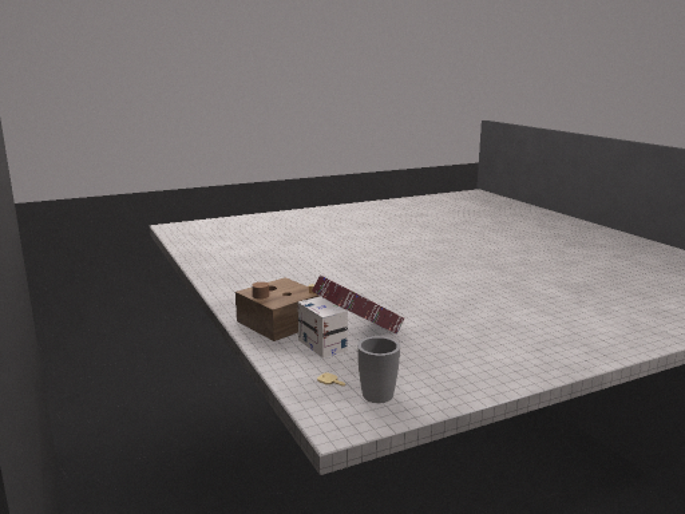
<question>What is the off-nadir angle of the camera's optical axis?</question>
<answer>About 72 degrees.</answer>
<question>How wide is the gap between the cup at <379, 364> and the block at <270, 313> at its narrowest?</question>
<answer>About 209 millimeters.</answer>
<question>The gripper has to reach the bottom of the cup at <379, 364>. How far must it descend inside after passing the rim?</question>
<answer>About 73 millimeters.</answer>
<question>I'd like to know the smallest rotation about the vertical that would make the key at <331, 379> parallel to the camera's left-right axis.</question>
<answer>About 36 degrees.</answer>
